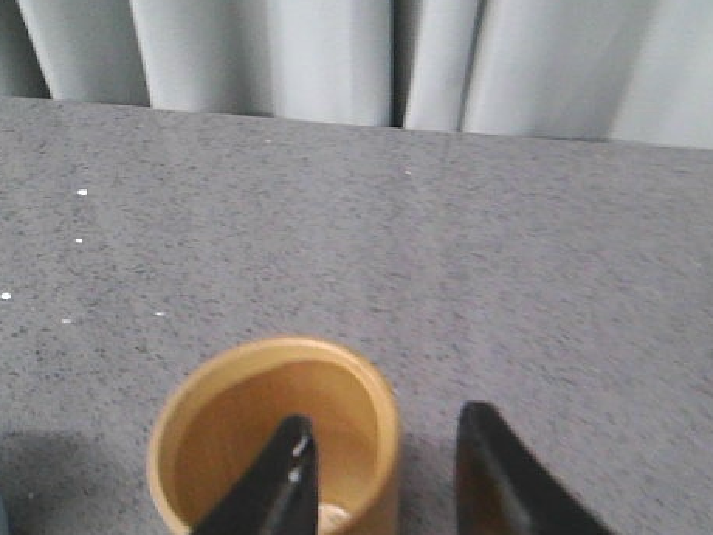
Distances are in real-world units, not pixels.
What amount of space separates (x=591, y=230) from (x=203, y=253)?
0.815ft

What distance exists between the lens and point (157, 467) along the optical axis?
0.787ft

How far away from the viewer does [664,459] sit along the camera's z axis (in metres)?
0.377

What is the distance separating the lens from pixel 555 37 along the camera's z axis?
507 mm

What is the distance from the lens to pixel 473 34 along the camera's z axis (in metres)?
0.515

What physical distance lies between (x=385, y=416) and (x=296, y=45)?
0.365 m

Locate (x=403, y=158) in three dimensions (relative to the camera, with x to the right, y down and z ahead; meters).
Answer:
(0.034, -0.078, 0.544)

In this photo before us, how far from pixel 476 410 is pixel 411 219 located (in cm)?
39.3

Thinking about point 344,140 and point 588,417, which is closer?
point 588,417

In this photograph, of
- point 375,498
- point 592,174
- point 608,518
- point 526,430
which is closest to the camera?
point 375,498

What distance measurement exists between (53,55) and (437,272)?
1.136ft

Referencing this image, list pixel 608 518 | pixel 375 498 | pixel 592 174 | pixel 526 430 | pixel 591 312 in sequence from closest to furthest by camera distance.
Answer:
pixel 375 498
pixel 608 518
pixel 526 430
pixel 591 312
pixel 592 174

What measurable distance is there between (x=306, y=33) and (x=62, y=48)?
194 millimetres

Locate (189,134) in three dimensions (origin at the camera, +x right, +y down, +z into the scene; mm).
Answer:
(-123, -99, 569)

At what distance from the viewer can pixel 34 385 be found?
1.377 ft

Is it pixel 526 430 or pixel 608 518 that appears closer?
pixel 608 518

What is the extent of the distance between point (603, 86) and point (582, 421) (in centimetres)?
27.6

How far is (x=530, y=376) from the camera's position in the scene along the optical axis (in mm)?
414

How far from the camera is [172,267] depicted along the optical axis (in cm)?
47.7

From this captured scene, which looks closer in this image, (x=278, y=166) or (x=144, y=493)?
(x=144, y=493)

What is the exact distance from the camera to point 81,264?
481 mm

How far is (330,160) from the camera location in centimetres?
54.5

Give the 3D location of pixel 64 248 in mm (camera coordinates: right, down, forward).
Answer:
(-185, -12, 491)
